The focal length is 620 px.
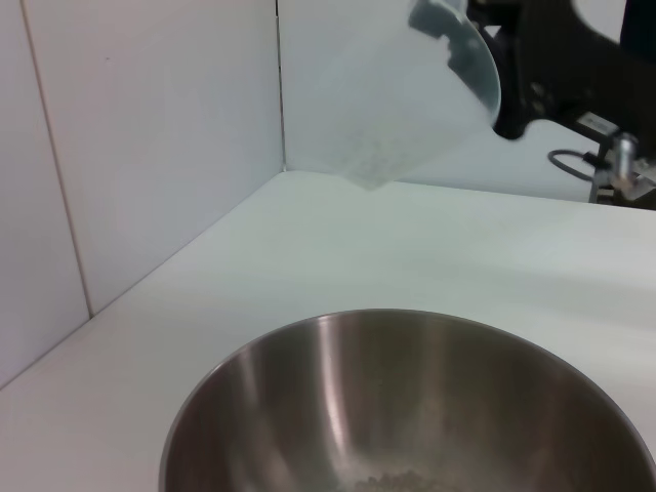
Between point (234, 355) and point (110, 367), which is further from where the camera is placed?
point (110, 367)

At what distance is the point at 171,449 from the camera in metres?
0.28

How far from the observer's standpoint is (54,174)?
48.5 cm

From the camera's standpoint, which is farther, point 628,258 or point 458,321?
point 628,258

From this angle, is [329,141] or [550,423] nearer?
[550,423]

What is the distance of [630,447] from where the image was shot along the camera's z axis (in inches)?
11.48

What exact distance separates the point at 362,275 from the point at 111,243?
0.23 metres

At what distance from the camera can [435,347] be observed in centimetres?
38.1

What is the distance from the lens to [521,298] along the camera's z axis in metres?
0.57

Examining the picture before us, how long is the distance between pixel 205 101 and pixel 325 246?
0.654ft

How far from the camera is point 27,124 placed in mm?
453

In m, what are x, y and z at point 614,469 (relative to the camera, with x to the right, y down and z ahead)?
(0.139, 0.105, 0.299)

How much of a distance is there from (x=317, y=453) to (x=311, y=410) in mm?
26

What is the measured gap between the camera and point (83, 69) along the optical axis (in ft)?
1.63

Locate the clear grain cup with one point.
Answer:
(409, 91)

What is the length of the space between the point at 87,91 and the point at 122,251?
14.7 cm

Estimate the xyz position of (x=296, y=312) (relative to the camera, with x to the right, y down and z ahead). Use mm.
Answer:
(-22, 57, 556)

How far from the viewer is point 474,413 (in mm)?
371
